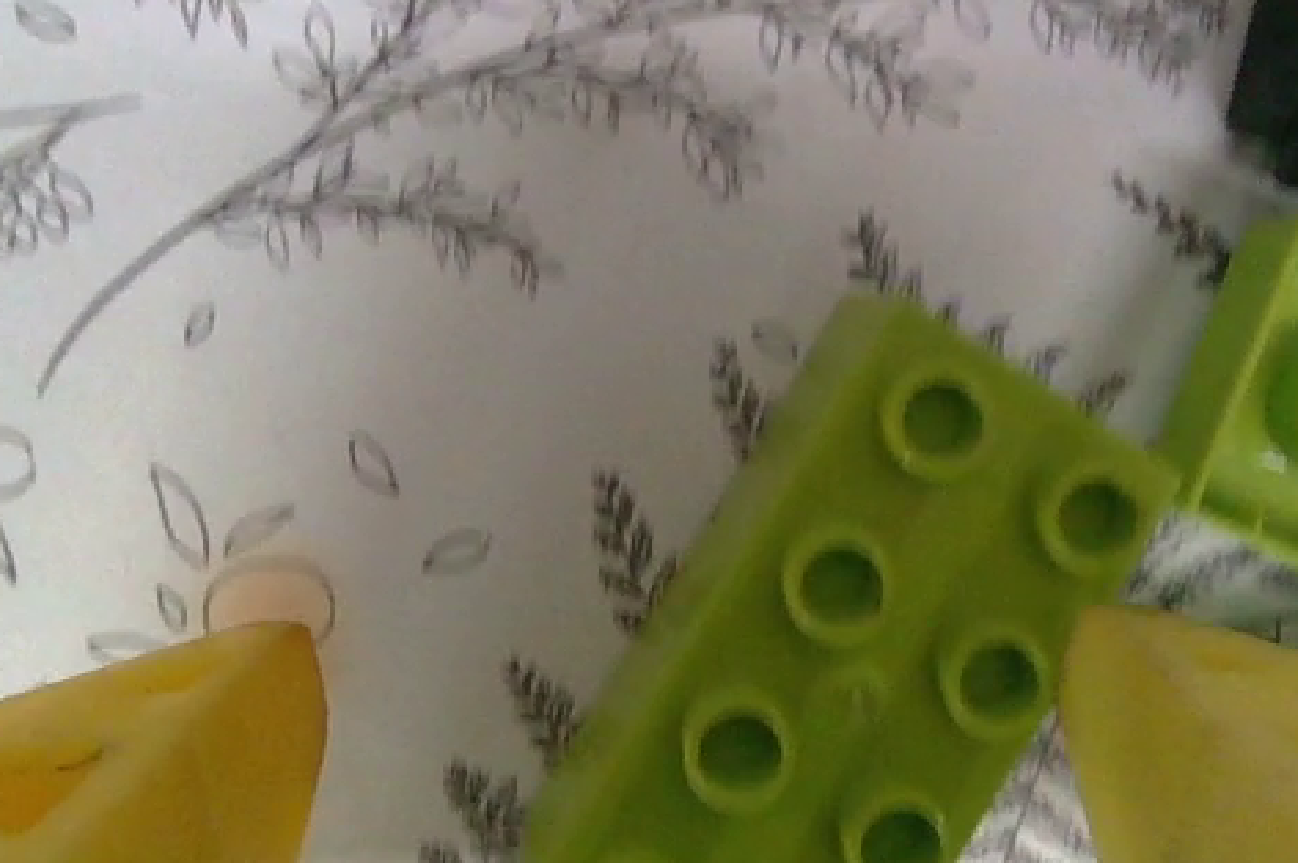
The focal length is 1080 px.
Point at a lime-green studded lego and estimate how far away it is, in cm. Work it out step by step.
Position in the image: (787, 762)
Endpoints: (672, 584), (1000, 785)
Span in the image = √((1000 − 672)² + (785 − 584)²) = 385 px
Real span ≈ 3.5 cm
Depth = focal length × real span ÷ span in the image = 1080 × 3.5 ÷ 385 = 9.8 cm
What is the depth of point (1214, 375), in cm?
10.6
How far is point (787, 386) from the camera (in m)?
0.11
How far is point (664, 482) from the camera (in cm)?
11.1
